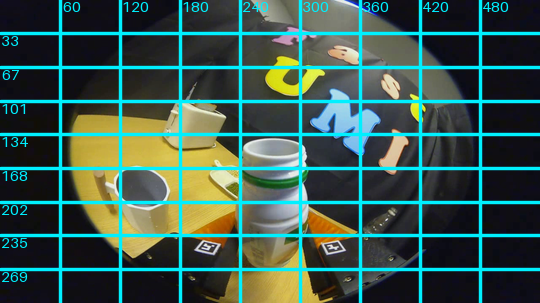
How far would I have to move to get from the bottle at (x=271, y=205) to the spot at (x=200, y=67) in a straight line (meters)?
~1.313 metres
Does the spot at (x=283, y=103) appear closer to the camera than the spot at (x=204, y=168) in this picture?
Nope
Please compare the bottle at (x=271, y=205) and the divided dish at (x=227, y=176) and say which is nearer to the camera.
The bottle
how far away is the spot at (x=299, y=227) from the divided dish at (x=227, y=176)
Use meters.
~0.379 metres
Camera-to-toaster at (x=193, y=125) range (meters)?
~0.465 metres
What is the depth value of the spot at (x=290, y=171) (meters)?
~0.078 metres
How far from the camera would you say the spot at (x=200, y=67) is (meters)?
~0.797 metres
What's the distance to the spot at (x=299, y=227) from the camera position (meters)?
~0.088 metres
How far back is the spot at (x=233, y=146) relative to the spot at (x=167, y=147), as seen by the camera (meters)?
~0.422 metres
